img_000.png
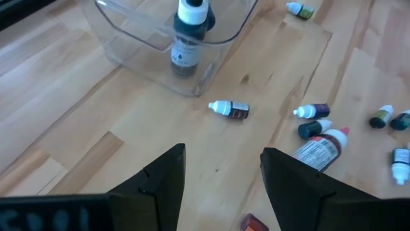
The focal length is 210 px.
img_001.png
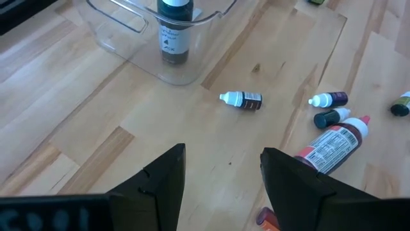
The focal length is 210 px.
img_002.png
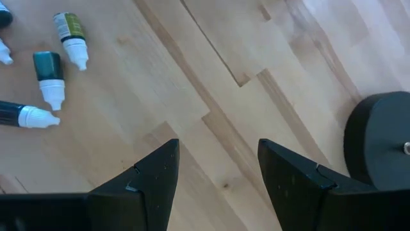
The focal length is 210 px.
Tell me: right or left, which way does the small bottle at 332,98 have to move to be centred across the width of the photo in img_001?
left
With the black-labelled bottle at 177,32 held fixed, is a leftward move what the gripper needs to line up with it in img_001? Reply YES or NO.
YES
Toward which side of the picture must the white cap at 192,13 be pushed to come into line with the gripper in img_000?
right
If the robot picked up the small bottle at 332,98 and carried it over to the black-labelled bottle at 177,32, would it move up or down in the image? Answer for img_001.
up
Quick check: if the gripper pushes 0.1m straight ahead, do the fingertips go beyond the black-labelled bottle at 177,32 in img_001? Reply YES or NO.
NO
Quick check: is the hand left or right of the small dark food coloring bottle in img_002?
right
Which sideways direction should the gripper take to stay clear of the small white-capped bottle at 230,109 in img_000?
left
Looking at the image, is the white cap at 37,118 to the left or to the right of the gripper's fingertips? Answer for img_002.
left
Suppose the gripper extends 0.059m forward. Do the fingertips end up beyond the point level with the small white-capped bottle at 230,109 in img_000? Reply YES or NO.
NO
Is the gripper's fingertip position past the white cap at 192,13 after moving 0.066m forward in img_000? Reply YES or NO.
NO
